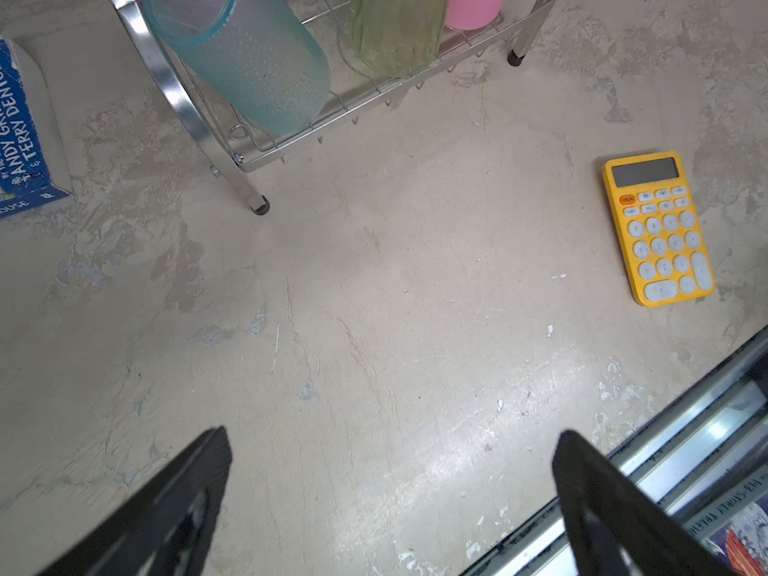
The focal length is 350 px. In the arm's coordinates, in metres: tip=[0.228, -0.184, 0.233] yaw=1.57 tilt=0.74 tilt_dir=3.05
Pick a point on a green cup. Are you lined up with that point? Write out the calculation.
Green cup: pixel (399, 7)
Going straight down, the gripper lands at: (362, 383)
Error right in the image ≈ 0.019 m
Error up in the image ≈ 0.246 m
Image right, in the arm's axes = (cos(yaw), sin(yaw)) = (cos(1.57), sin(1.57)) = (0.001, 1.000)
Image up, in the arm's axes = (-sin(yaw), cos(yaw)) = (-1.000, 0.001)
Move = error right × image right + error up × image up = 0.019 × (0.001, 1.000) + 0.246 × (-1.000, 0.001) = (-0.246, 0.019) m
Target = tip + move = (0.228, -0.184) + (-0.246, 0.019) = (-0.018, -0.165) m
Length of the move = √((-0.246)² + 0.019²) = 0.247 m
Lined up (within 0.02 m)? 0.247 ≥ 0.02, so no
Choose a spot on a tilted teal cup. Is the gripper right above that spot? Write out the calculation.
Tilted teal cup: pixel (236, 45)
Going straight down, the gripper lands at: (362, 383)
Error right in the image ≈ -0.078 m
Error up in the image ≈ 0.181 m
Image right, in the arm's axes = (cos(yaw), sin(yaw)) = (cos(1.57), sin(1.57)) = (0.001, 1.000)
Image up, in the arm's axes = (-sin(yaw), cos(yaw)) = (-1.000, 0.001)
Move = error right × image right + error up × image up = -0.078 × (0.001, 1.000) + 0.181 × (-1.000, 0.001) = (-0.181, -0.078) m
Target = tip + move = (0.228, -0.184) + (-0.181, -0.078) = (0.047, -0.262) m
Length of the move = √((-0.181)² + (-0.078)²) = 0.197 m
Lined up (within 0.02 m)? 0.197 ≥ 0.02, so no
